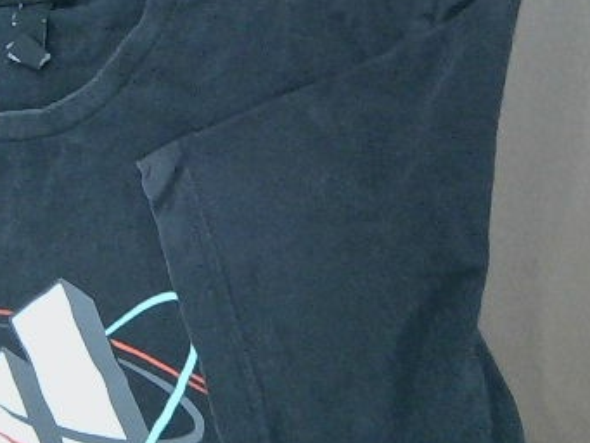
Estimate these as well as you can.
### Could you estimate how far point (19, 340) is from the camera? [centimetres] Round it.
41 cm

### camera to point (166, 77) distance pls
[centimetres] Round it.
39 cm

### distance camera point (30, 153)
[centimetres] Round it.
41 cm

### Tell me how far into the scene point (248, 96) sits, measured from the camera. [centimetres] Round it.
38 cm

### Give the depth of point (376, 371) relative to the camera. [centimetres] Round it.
34 cm

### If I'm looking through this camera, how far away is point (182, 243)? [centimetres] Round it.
39 cm

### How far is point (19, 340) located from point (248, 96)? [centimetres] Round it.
18 cm

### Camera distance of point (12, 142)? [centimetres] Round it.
42 cm

